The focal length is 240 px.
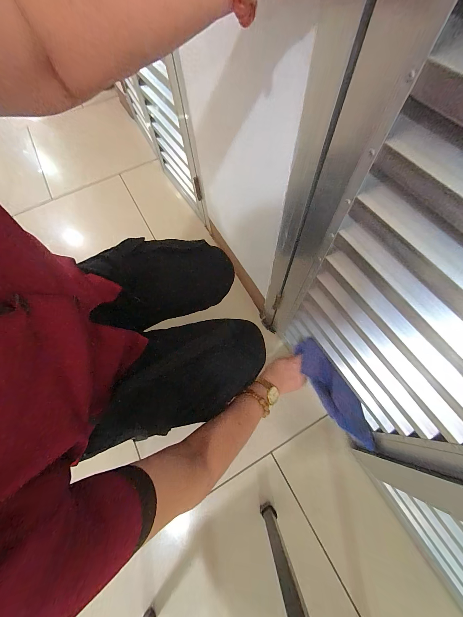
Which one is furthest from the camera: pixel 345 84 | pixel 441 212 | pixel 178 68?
pixel 178 68

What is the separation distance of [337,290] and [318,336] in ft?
0.49

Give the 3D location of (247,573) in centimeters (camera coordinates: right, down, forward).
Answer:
(3.5, 57.7, 51.6)

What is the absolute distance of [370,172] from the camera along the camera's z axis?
8.76 inches

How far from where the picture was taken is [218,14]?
0.19 m

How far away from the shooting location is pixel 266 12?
0.23 m

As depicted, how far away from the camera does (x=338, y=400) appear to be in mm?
472

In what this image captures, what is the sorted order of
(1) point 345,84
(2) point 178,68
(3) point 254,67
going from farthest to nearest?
(2) point 178,68 → (3) point 254,67 → (1) point 345,84

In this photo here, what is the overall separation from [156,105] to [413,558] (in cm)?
130.4

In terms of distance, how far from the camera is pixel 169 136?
73.6 cm

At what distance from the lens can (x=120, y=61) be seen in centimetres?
22.3

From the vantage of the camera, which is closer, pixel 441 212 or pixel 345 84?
pixel 441 212

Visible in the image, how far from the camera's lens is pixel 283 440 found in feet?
1.94

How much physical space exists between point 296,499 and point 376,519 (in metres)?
0.21

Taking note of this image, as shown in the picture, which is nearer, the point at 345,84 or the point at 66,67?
the point at 345,84

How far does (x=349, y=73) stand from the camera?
7.60 inches

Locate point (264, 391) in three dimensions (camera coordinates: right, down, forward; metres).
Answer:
(0.064, 0.160, 0.459)

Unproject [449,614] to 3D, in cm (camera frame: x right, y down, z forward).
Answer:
(42.8, 60.0, 46.6)

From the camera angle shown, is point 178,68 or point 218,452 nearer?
point 218,452

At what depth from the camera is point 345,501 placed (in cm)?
57.9

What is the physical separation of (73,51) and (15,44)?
0.139 feet

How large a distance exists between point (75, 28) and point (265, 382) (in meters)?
0.52

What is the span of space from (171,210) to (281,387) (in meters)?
0.77
